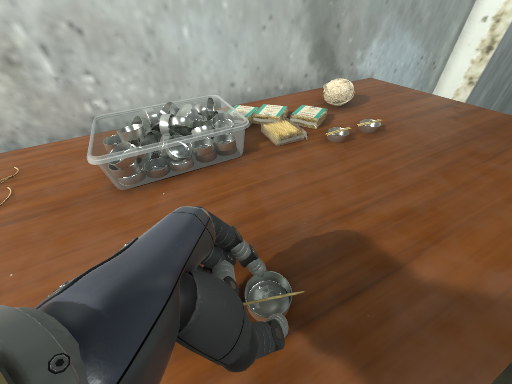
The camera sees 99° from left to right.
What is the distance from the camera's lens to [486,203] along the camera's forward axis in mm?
281

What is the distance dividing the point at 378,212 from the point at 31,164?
566 millimetres

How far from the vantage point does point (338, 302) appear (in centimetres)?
19.5

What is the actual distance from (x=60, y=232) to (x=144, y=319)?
0.938ft

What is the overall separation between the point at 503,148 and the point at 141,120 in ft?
2.073

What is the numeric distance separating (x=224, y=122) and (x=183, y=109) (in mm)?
74

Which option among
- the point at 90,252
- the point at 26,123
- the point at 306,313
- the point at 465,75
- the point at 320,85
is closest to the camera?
the point at 306,313

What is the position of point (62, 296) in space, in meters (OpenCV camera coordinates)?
(-0.058, 0.031, 0.066)

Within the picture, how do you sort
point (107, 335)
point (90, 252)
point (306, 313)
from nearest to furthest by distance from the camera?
1. point (107, 335)
2. point (306, 313)
3. point (90, 252)

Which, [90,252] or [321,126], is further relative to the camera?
[321,126]

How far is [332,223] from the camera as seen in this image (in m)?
0.264

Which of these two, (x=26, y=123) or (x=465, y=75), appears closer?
(x=26, y=123)

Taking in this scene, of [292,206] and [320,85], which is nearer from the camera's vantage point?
[292,206]

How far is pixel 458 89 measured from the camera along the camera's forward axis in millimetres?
901

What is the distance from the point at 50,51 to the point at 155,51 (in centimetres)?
17.7

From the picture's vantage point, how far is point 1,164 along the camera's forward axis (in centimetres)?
39.2

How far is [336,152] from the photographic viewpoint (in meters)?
0.386

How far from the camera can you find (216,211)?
0.286m

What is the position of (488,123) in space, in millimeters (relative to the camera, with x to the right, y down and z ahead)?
(477, -140, 451)

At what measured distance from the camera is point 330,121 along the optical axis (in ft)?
1.588

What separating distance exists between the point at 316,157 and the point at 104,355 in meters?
0.364

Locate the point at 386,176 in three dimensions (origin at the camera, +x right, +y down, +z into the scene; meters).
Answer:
(0.195, -0.023, 0.330)

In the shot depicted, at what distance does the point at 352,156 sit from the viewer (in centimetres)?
37.4
